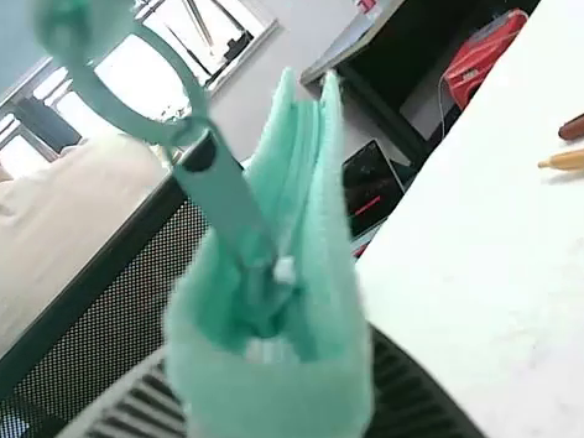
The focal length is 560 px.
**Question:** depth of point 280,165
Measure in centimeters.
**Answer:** 14.8 cm.

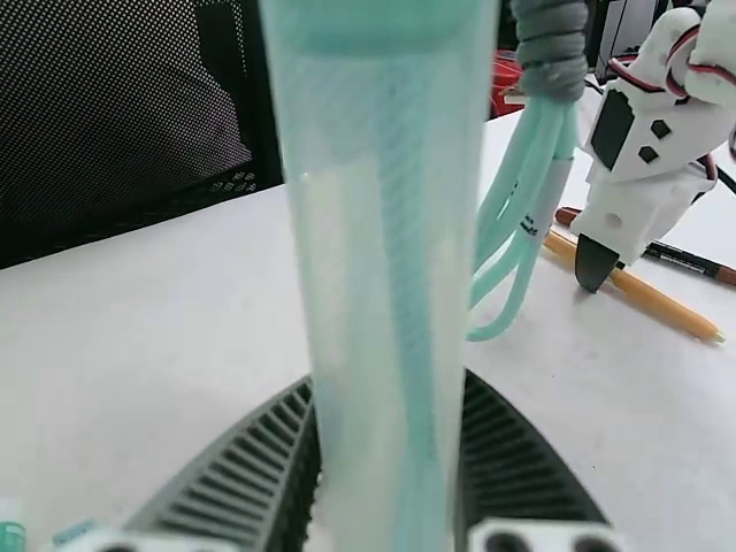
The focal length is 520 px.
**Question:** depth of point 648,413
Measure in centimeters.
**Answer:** 25.8 cm.

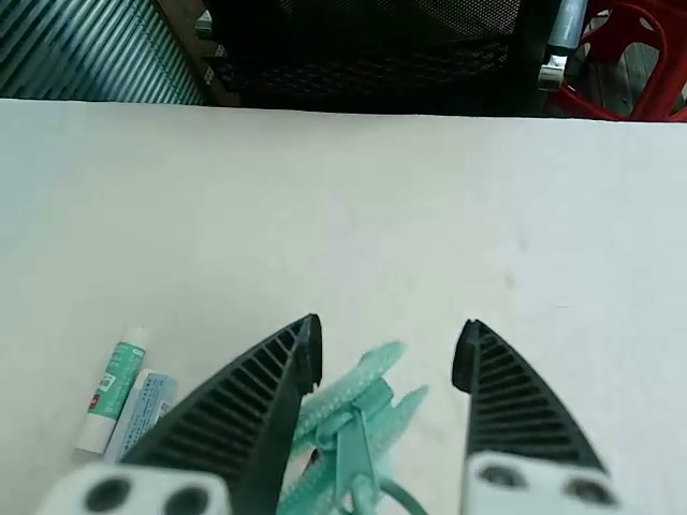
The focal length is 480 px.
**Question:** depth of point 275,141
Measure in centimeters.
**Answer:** 42.4 cm.

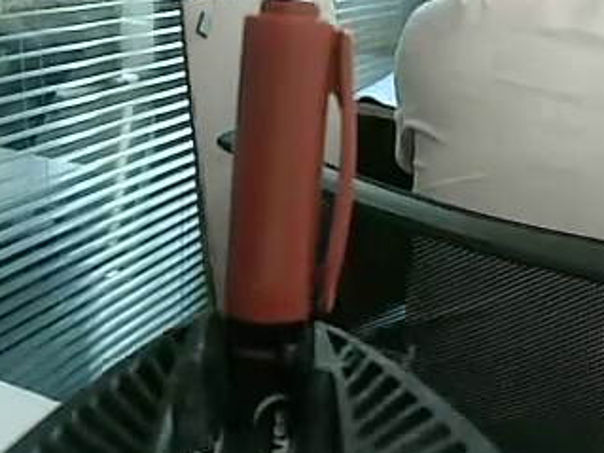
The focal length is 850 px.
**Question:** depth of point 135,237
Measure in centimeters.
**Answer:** 127.9 cm.

